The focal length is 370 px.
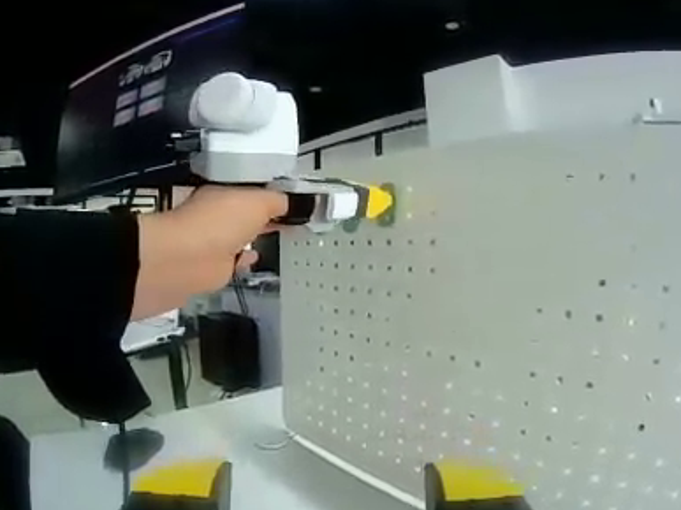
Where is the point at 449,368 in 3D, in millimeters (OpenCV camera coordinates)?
(100, 101, 317)

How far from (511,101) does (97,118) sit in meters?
2.661

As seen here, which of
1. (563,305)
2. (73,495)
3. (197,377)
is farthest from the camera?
(197,377)

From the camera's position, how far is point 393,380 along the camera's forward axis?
0.364 metres

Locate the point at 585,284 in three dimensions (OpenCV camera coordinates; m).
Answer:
(0.180, 0.017, 0.231)

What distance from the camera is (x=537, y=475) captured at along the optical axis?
243mm

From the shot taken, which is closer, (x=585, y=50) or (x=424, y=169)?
(x=424, y=169)

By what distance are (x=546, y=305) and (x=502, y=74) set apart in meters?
2.800

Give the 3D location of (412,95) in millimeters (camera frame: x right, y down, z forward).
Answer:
(712, -1568, 3381)

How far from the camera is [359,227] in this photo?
1.299ft

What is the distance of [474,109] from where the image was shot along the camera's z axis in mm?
2608

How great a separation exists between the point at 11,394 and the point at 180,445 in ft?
9.614

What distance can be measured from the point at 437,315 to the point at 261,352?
94.01 inches

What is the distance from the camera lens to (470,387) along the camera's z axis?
300mm

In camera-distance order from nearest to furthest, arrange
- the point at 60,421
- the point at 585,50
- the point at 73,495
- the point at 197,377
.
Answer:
the point at 73,495
the point at 60,421
the point at 585,50
the point at 197,377

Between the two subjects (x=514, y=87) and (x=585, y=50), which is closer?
(x=585, y=50)

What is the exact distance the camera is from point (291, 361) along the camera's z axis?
49.3cm

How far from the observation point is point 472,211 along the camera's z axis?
0.991 ft

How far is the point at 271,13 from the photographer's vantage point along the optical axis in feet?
7.891

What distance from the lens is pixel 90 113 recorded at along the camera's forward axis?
711 millimetres

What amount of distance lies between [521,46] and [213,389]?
350.6 centimetres

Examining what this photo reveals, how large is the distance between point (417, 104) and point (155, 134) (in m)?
3.337

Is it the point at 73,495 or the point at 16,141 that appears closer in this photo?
the point at 73,495
